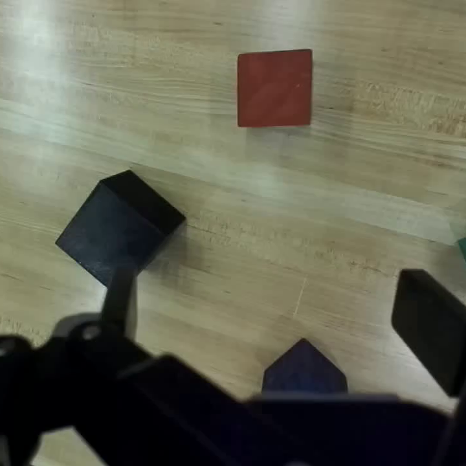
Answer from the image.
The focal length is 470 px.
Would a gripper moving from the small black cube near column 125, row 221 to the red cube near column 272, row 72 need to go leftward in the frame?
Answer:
no
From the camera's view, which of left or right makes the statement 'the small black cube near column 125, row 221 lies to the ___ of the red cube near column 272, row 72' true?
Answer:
left
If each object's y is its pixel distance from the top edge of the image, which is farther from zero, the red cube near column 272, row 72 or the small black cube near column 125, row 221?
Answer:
the small black cube
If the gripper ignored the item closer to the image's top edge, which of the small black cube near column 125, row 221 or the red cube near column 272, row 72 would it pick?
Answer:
the small black cube
